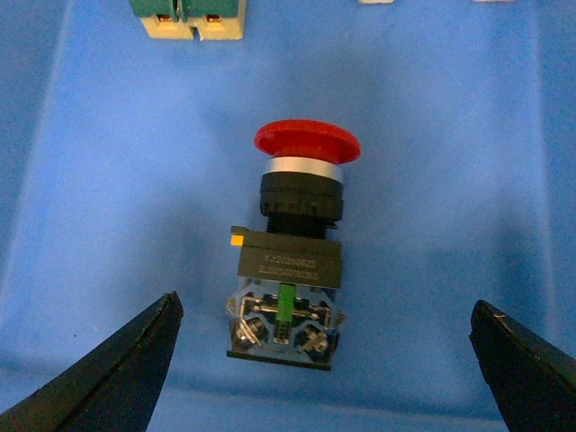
Q1. Is it the point at (373, 375) or the point at (252, 310) that's closer to the camera?
A1. The point at (252, 310).

Q2. Nearer to camera: the point at (256, 268), or the point at (119, 233)?
A2. The point at (256, 268).

Q3. What's the camera depth reading for the point at (266, 59)?
A3. 0.159 meters.

